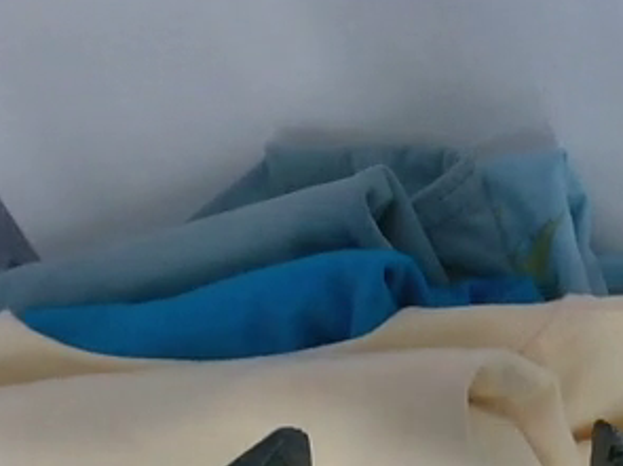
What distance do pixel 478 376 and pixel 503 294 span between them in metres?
0.03

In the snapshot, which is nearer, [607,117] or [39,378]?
[607,117]

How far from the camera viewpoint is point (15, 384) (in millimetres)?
245

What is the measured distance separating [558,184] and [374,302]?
5.3 cm

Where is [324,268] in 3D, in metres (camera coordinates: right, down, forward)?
(0.003, 0.008, 0.189)

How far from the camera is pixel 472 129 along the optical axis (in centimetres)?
21.1

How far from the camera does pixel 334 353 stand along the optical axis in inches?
7.37

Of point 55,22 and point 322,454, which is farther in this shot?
point 55,22

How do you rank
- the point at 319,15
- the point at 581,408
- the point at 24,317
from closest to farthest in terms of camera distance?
the point at 581,408, the point at 319,15, the point at 24,317

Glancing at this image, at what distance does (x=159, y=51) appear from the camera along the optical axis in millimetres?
250

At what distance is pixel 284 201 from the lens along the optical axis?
209mm

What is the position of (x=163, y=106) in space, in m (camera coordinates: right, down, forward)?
(-0.042, -0.036, 0.258)

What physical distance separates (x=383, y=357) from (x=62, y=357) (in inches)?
3.99

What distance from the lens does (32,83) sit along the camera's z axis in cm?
28.0

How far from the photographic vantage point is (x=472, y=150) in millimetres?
214

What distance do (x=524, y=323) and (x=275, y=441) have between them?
72 millimetres

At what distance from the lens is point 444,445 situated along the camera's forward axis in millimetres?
174

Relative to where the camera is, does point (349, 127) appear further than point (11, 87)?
No

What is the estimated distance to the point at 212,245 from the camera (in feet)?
0.73

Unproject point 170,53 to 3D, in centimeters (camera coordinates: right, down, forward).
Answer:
(-3.9, -4.9, 24.8)

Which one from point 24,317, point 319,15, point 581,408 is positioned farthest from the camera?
point 24,317

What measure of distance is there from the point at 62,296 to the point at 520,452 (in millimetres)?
153

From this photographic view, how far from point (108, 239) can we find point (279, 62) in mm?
101
